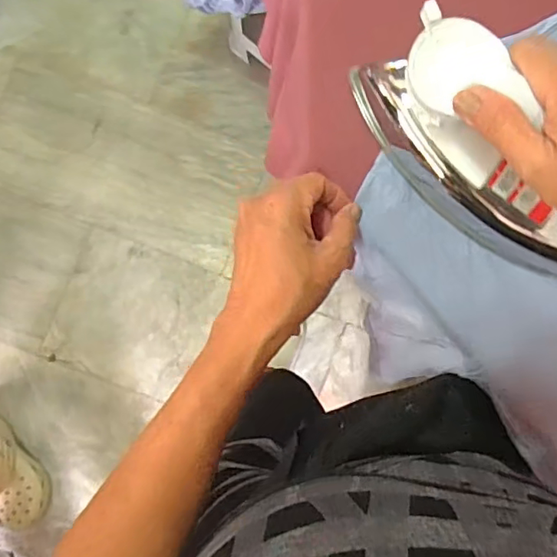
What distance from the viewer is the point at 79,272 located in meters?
1.239

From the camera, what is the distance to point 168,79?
4.162ft

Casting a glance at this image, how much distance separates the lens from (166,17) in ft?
4.568

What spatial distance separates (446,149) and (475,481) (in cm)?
20.2

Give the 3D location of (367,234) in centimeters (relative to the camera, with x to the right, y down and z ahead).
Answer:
(6.8, -3.3, 40.4)

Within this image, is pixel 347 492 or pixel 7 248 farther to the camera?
pixel 7 248

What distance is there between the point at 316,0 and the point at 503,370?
1.027 feet

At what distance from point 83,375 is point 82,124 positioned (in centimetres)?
56.6

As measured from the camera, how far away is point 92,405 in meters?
1.260

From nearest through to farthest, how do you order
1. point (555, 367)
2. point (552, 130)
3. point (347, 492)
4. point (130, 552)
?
1. point (347, 492)
2. point (552, 130)
3. point (130, 552)
4. point (555, 367)

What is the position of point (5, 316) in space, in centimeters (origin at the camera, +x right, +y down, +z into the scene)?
(-58.8, 8.0, 125.2)

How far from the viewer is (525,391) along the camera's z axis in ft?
1.292

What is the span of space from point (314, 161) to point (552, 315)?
213 mm

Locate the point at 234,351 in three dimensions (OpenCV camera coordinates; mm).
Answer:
(-25, 44, 336)

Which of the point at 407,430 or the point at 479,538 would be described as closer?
the point at 479,538

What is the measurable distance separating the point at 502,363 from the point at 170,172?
3.216ft

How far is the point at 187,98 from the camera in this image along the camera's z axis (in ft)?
4.102

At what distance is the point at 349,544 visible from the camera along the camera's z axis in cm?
19.6

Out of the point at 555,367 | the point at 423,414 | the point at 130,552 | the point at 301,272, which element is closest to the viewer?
the point at 130,552

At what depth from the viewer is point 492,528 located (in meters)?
0.197

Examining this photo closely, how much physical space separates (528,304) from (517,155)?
0.166 meters

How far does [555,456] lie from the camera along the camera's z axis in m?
0.390

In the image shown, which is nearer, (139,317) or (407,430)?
(407,430)
